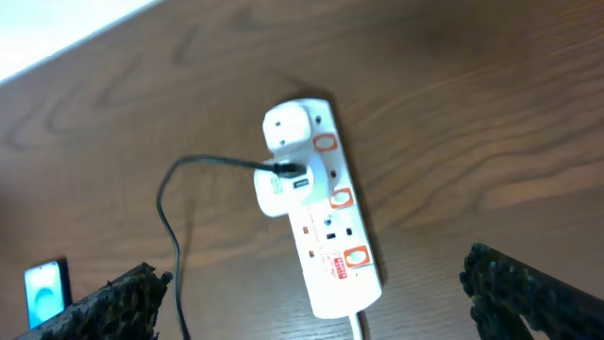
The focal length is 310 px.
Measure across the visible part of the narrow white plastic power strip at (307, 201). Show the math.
Real span ≈ 20.7 cm
Opposite edges: (280, 104), (341, 317)
Span in pixels = sqrt((341 - 280)^2 + (317 - 104)^2) = 222 px
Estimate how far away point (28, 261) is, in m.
0.438
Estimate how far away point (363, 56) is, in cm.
31.3
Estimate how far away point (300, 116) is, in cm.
29.6
